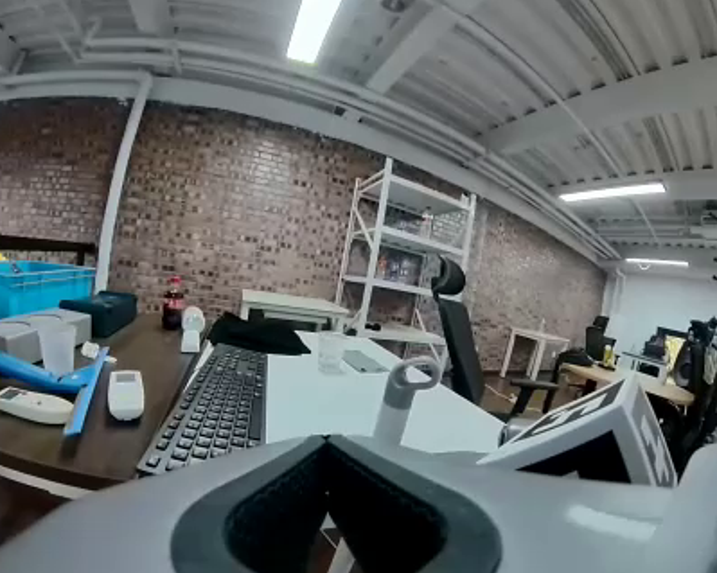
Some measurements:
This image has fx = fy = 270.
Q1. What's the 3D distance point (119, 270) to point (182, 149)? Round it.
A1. Around 1.16m

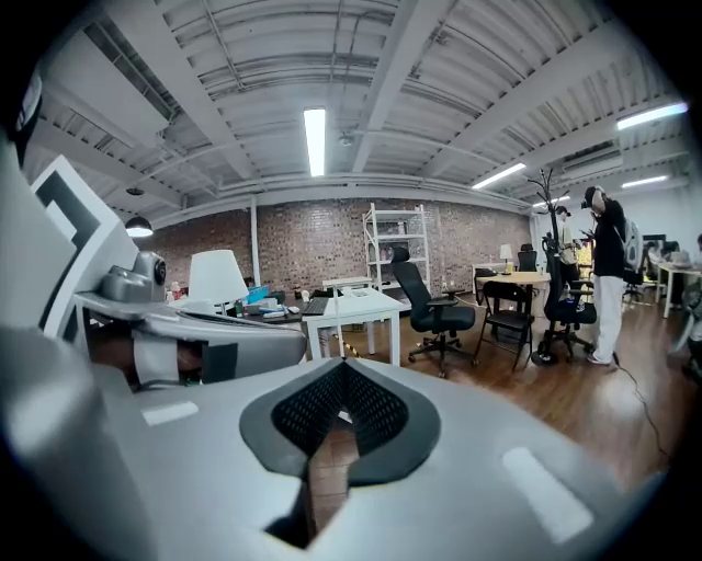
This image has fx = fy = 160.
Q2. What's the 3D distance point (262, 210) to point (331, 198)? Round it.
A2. Around 1.36m

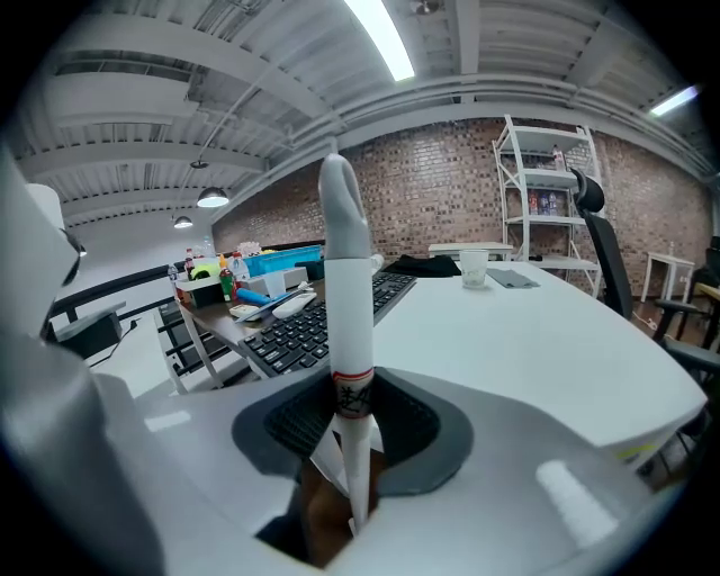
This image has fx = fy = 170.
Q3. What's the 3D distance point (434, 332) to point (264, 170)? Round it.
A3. Around 4.06m

